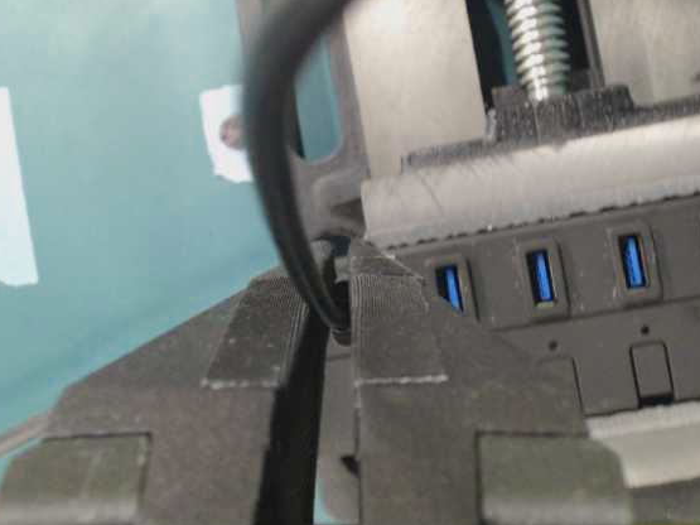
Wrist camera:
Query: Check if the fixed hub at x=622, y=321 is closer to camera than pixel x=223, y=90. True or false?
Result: true
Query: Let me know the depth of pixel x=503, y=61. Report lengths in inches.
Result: 7.7
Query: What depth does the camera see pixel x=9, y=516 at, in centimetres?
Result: 7.5
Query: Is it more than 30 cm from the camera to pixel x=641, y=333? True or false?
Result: false
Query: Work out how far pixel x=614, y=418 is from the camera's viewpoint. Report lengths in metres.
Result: 0.166
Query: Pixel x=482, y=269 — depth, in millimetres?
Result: 167
